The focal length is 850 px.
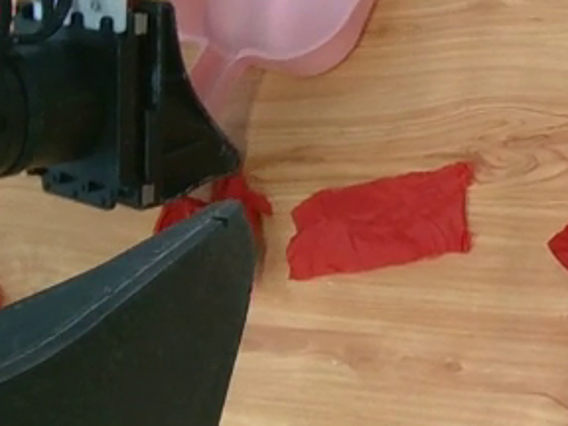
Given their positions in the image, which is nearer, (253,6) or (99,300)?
(99,300)

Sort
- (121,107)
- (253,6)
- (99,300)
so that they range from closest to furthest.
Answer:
(99,300) < (121,107) < (253,6)

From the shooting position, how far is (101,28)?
15.75 inches

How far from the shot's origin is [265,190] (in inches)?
19.33

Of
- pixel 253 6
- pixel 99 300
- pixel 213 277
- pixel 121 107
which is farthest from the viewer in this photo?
pixel 253 6

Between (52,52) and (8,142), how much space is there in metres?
0.046

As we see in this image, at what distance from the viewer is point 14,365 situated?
0.088 m

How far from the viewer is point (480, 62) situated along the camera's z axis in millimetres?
436

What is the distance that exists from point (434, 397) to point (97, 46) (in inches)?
8.75

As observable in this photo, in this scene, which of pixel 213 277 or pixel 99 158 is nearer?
pixel 213 277

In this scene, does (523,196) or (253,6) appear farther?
(253,6)

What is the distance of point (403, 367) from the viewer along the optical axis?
41.7 centimetres

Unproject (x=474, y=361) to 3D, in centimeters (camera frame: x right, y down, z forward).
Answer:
(9.0, 7.0, 39.7)

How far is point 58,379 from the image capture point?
0.092 metres

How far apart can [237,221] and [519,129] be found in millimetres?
295

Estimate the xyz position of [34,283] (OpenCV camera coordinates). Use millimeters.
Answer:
(-145, 40, 567)

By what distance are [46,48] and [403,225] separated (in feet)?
0.604

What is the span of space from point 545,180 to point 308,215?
132 mm

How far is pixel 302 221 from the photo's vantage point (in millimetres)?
469

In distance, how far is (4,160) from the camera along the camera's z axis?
1.242ft

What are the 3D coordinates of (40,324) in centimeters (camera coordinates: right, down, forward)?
(-2.5, 1.1, 10.1)

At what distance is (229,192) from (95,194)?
0.093 meters

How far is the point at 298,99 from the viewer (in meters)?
0.496
